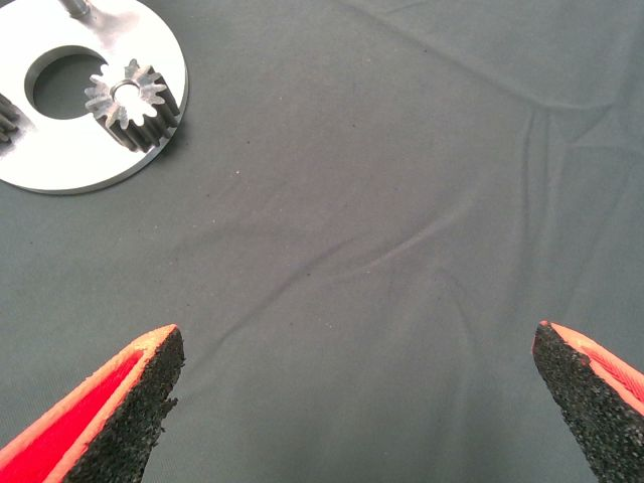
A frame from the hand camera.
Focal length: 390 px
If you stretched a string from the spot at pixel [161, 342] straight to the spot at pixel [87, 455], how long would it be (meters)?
0.029 m
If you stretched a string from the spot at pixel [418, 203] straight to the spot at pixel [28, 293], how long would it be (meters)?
0.218 m
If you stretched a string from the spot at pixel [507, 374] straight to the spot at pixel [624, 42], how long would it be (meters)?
0.241 m
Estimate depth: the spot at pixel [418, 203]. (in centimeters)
22.8 cm
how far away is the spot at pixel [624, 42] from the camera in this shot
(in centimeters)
26.3 cm
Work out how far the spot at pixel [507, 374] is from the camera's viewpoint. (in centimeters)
21.0 cm
